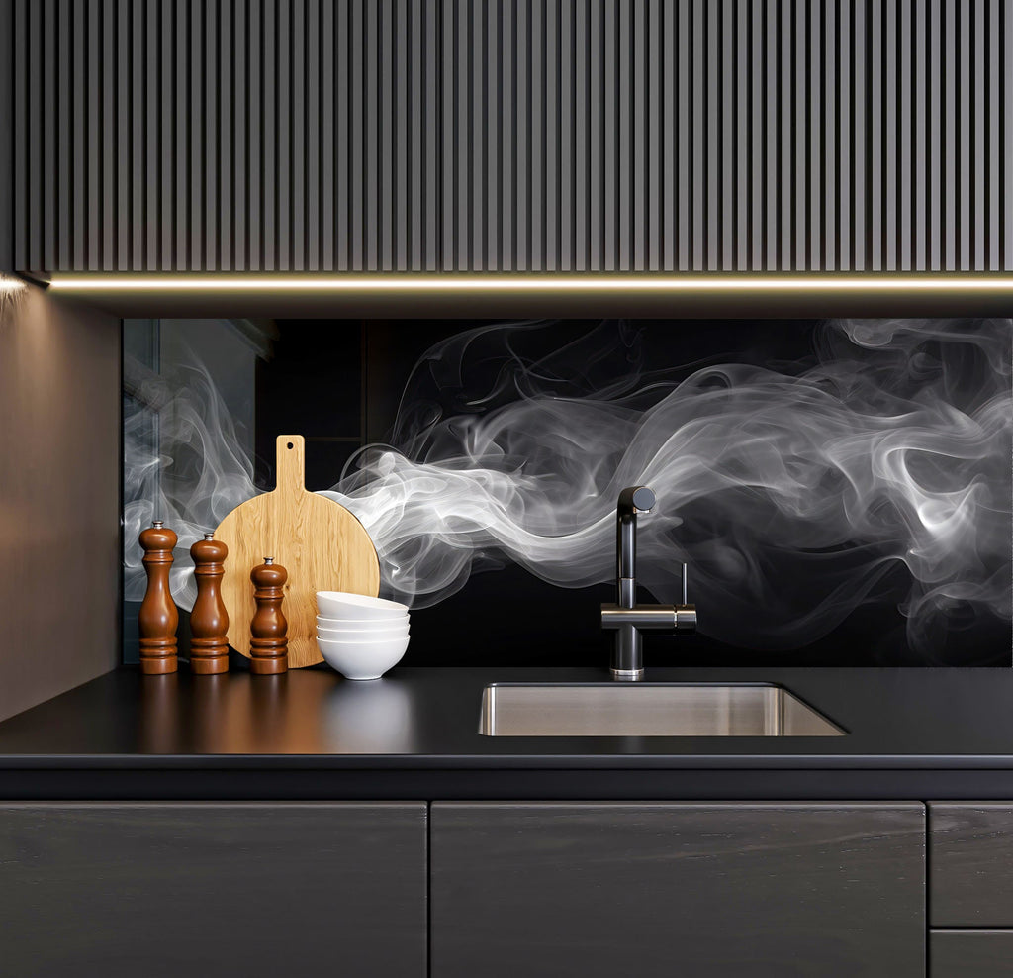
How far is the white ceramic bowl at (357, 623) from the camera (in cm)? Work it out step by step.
Opposite edges: (316, 623), (409, 622)
Actual span ~ 16.5 cm
Apparent span = sqrt((409 - 316)**2 + (623 - 622)**2) = 93 px
Focal length ~ 830 px
Distance = focal length * actual span / apparent span = 830 * 16.5 / 93 = 147.3 cm
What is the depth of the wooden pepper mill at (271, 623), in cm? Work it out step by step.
Opposite edges: (269, 557), (269, 675)
Actual span ~ 22.0 cm
Apparent span = 675 - 557 = 118 px
Distance = focal length * actual span / apparent span = 830 * 22.0 / 118 = 154.7 cm
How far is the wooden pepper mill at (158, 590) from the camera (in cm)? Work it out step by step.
Opposite edges: (158, 521), (158, 674)
Actual span ~ 28.5 cm
Apparent span = 674 - 521 = 153 px
Distance = focal length * actual span / apparent span = 830 * 28.5 / 153 = 154.6 cm
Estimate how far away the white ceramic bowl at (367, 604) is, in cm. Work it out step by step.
Opposite edges: (316, 604), (408, 611)
Actual span ~ 16.5 cm
Apparent span = sqrt((408 - 316)**2 + (611 - 604)**2) = 92 px
Distance = focal length * actual span / apparent span = 830 * 16.5 / 92 = 148.9 cm
